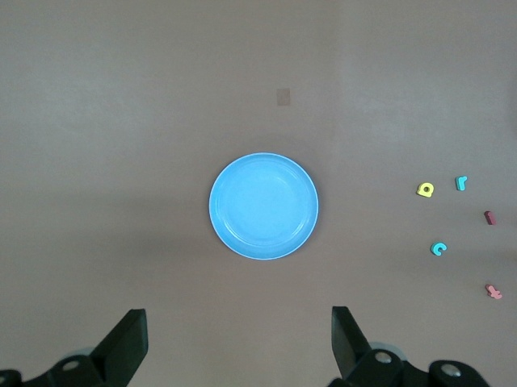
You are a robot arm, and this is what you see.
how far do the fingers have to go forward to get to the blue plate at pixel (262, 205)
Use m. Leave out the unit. 0.423
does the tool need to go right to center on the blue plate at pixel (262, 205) Yes
